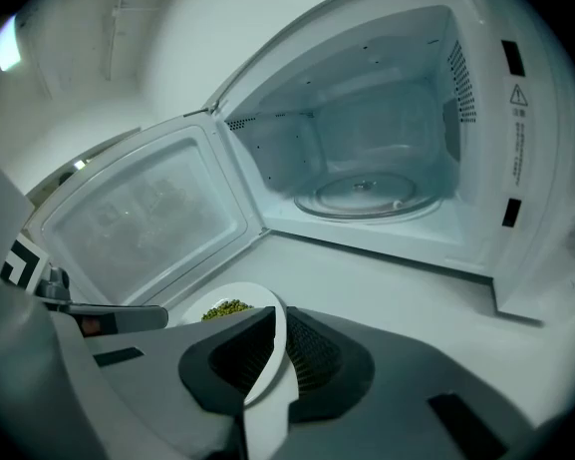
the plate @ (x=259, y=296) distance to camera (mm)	167
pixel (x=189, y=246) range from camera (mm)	215
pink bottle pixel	No pink bottle visible.
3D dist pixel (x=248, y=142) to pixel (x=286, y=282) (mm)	237
